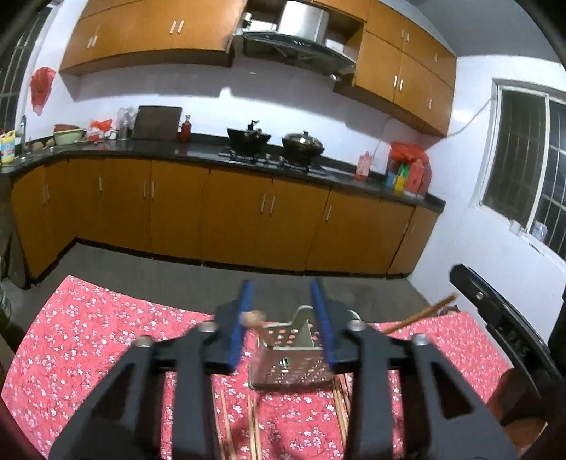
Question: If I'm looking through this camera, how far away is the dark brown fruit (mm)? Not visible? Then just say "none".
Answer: none

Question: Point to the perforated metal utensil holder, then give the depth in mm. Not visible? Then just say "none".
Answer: (x=290, y=357), 223 millimeters

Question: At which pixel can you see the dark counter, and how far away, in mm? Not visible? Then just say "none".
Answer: (x=198, y=155), 1189 millimeters

